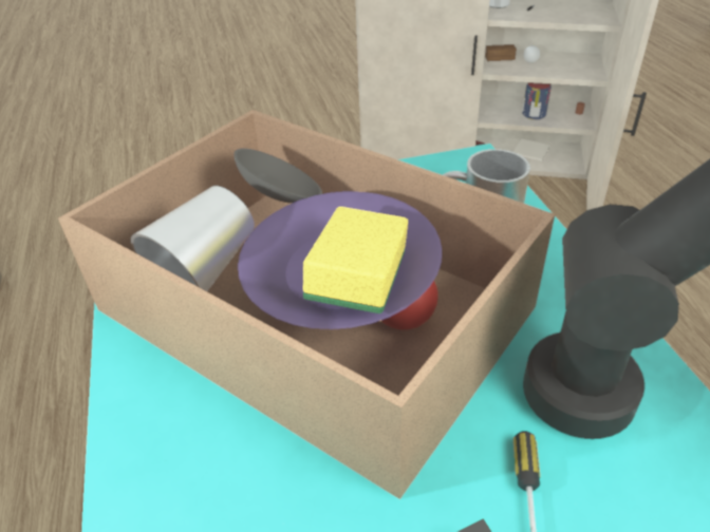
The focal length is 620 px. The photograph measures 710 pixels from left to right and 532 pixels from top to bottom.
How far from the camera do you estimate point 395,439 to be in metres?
0.439

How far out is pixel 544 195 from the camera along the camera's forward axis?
2025 millimetres

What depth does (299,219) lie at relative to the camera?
0.632 meters

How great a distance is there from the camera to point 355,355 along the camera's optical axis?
60.0 centimetres

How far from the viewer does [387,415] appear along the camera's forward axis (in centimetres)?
42.7

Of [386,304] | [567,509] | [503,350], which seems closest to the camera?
[567,509]

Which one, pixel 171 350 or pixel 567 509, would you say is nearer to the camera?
pixel 567 509

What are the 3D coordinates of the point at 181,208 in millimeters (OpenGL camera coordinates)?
(-157, 52, -569)

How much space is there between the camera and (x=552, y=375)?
20.90 inches

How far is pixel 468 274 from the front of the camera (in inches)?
26.28

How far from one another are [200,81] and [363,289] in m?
2.521

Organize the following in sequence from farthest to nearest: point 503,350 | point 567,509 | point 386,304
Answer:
point 503,350
point 386,304
point 567,509

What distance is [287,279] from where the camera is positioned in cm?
58.6

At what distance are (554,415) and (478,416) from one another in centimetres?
6.6

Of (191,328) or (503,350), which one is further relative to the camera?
(503,350)

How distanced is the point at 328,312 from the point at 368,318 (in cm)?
4.3

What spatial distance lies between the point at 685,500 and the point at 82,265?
0.574 m

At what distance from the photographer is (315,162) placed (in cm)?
71.6

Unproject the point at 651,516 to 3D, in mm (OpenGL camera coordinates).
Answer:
(228, -193, -468)

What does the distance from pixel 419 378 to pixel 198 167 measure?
394 millimetres

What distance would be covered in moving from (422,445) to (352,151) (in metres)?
0.328

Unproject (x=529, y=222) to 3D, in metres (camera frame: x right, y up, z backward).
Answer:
(0.165, 0.041, -0.579)
